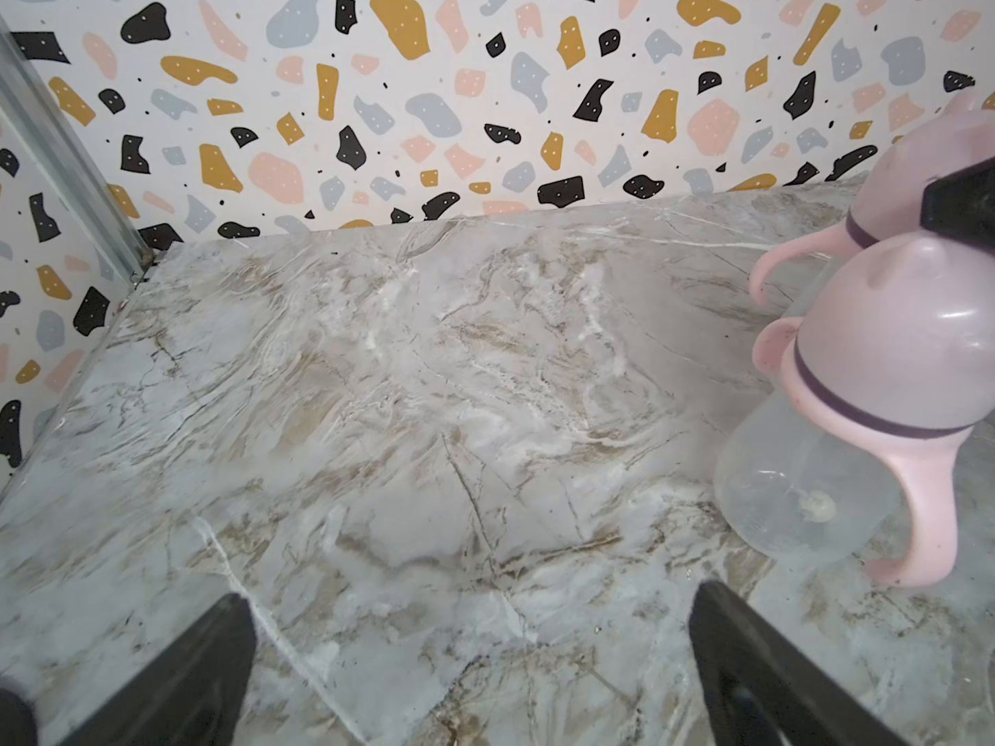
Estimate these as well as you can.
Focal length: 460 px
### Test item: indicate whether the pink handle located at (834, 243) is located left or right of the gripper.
right

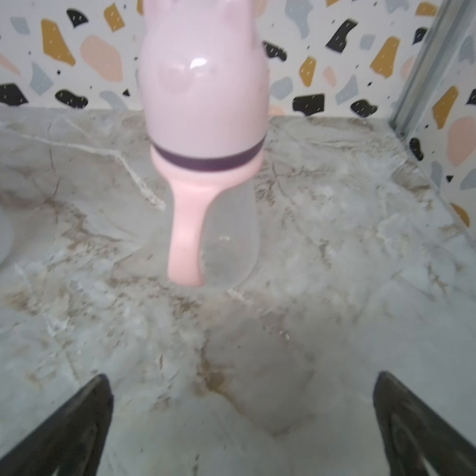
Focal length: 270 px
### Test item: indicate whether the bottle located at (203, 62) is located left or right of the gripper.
left

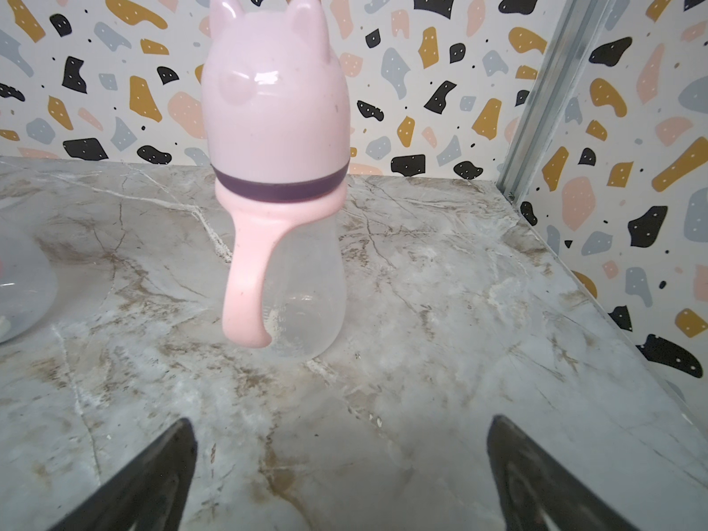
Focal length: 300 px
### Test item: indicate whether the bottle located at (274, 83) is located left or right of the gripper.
left

